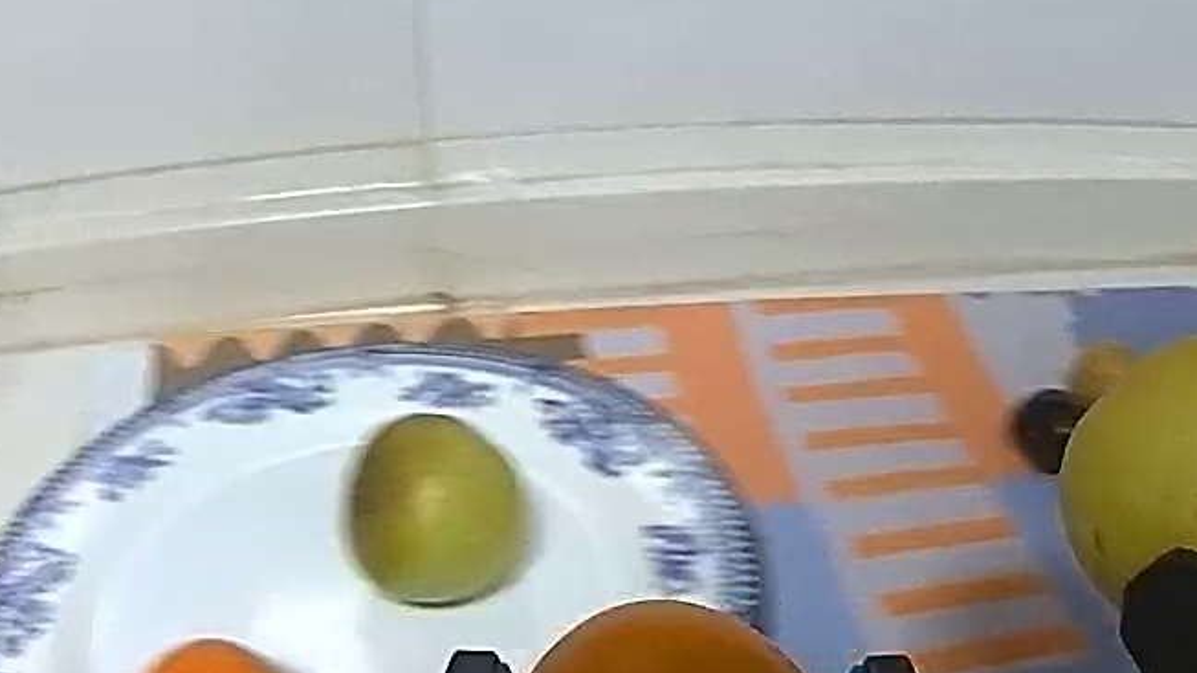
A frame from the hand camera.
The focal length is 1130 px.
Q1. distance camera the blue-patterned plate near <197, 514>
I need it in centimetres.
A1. 31.7 cm

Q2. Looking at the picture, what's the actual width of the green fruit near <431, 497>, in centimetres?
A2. 4.6 cm

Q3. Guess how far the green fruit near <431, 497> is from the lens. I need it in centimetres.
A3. 27.3 cm

